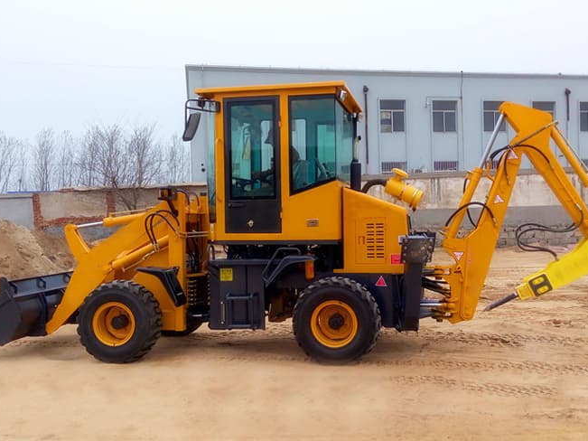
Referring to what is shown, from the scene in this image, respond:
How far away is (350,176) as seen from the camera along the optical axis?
7.31m

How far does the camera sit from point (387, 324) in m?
6.56

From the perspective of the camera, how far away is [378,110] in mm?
28016

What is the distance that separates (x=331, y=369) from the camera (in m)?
6.31

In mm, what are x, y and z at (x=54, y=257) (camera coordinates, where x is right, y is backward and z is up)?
(-5602, -14824, -856)

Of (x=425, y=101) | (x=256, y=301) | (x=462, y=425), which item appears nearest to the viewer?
(x=462, y=425)

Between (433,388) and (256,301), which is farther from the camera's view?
(256,301)

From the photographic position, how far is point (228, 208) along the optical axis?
675 centimetres

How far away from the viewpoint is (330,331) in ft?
21.3

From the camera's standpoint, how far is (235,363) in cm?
662

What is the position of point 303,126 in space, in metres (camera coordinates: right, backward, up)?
(0.10, -6.62, 0.98)

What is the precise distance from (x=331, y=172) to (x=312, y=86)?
2.96ft

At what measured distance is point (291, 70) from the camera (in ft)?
86.6

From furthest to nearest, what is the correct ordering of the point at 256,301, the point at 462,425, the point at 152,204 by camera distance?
the point at 152,204 → the point at 256,301 → the point at 462,425

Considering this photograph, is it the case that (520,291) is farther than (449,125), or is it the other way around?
(449,125)

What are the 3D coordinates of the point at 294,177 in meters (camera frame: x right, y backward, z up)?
(0.00, -6.60, 0.45)

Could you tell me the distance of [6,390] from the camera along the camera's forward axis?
228 inches

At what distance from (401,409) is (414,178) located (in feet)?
45.3

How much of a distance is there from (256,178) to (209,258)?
1.09 meters

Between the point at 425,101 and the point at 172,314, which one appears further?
the point at 425,101

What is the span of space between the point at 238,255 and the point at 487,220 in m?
2.68

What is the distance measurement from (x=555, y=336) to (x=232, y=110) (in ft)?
15.0

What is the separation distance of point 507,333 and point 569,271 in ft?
5.07
